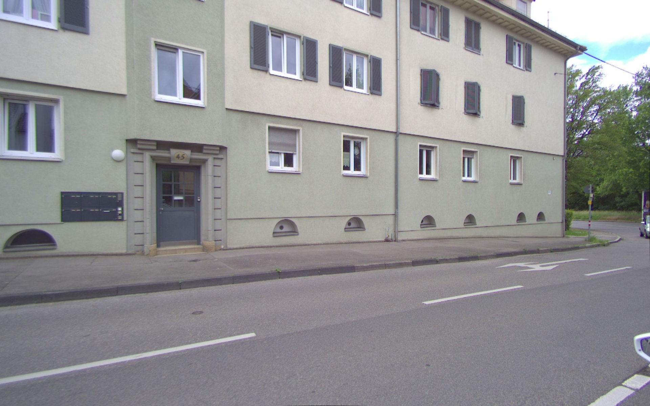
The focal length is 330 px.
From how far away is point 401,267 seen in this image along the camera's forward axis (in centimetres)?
876

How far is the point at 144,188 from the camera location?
883 cm

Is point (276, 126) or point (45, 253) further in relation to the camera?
point (276, 126)

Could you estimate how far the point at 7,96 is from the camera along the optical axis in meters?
7.61

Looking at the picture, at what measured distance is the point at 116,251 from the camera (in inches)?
340

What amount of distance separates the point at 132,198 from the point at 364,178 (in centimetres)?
769

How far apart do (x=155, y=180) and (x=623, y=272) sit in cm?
1247

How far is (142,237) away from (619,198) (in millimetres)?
71850

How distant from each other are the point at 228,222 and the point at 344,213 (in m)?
4.26

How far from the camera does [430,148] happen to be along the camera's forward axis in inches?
584

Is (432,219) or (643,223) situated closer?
(432,219)

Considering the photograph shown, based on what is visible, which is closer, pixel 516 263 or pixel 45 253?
pixel 45 253

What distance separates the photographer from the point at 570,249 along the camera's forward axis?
13.8 m

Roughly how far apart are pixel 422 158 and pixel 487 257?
527 cm

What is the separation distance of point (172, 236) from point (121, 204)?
159 centimetres

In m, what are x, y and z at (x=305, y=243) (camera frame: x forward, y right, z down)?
(11.36, -0.75, 1.24)

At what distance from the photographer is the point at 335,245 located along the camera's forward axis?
11.2 metres

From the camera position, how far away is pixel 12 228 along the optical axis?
7.57m

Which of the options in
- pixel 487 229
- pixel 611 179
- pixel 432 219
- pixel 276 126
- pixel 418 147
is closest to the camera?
pixel 276 126

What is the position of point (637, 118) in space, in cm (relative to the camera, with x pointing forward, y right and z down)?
(3822, 3551, -955)

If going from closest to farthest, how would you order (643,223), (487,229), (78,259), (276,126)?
(78,259) < (276,126) < (487,229) < (643,223)

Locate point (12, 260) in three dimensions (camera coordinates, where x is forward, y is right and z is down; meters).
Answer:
(7.43, -7.03, 1.17)

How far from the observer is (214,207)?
989 centimetres
